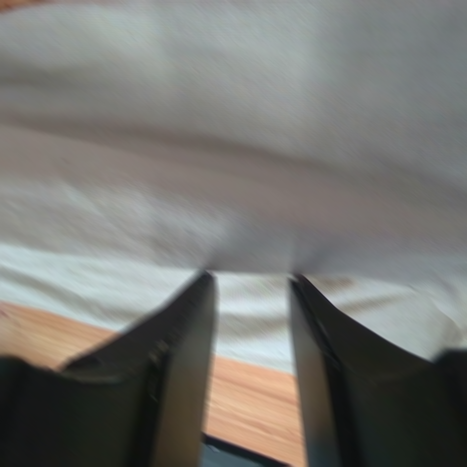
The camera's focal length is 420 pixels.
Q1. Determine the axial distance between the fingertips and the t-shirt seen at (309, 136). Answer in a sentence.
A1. Moving straight along its axis, the tool tip reaches the level of the t-shirt seen at (309, 136) after 35 millimetres.

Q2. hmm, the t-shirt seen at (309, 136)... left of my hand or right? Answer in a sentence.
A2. For alignment with the t-shirt seen at (309, 136), the direction of travel is right.

